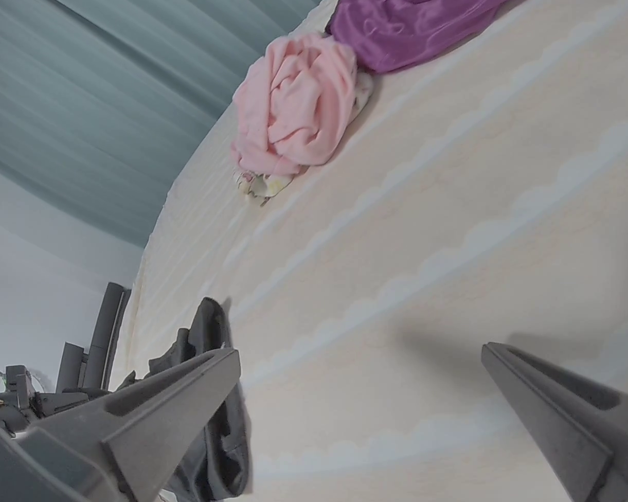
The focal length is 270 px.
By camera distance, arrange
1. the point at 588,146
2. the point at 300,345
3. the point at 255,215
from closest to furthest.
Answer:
the point at 588,146 → the point at 300,345 → the point at 255,215

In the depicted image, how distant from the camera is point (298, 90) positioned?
229 millimetres

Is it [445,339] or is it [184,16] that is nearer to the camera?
[445,339]

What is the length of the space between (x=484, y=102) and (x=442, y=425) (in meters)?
0.190

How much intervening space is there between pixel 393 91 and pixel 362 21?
0.116m

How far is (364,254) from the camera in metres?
0.178

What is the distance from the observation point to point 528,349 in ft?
0.281

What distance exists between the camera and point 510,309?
9.7 cm

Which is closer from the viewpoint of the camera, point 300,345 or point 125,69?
point 300,345

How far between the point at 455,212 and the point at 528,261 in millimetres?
49

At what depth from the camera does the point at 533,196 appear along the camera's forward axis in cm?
10.1

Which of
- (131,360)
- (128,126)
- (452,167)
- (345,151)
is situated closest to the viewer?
(452,167)

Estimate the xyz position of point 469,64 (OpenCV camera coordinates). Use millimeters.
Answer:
(120, -146, 156)

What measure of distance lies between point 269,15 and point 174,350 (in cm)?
155.0

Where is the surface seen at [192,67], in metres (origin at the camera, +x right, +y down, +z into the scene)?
(-0.744, -1.033, 1.283)

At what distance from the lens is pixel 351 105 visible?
22.5 centimetres

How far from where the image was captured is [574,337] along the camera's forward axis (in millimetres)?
72

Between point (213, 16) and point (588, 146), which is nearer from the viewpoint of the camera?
point (588, 146)

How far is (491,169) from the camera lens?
0.404 ft

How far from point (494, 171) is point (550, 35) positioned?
12.4 centimetres

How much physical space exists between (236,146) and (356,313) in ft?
0.844

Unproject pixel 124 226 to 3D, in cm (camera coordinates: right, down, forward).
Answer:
(-181.1, -18.7, 229.6)

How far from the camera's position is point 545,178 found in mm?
97
